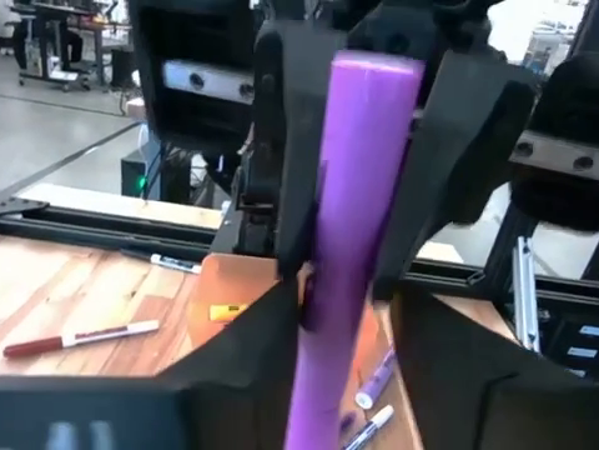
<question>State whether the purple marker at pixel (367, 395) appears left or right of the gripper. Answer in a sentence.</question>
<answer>Aligning the TCP with the purple marker at pixel (367, 395) requires a shift to the right.</answer>
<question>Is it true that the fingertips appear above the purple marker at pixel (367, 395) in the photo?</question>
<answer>Yes.</answer>
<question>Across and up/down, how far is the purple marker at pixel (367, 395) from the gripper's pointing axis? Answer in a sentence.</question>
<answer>In the gripper's own frame, pointing the fingers straight at the purple marker at pixel (367, 395) calls for a shift of 3.9 centimeters to the right and 23.0 centimeters down.</answer>
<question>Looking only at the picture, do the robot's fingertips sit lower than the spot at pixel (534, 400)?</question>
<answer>No.</answer>
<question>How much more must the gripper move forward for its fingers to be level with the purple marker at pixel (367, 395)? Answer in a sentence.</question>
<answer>The fingertips would come level with the purple marker at pixel (367, 395) after a forward move of 21.7 centimeters.</answer>
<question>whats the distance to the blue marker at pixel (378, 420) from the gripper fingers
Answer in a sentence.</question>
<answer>The blue marker at pixel (378, 420) lies roughly 30.9 centimeters from the fingertips.</answer>
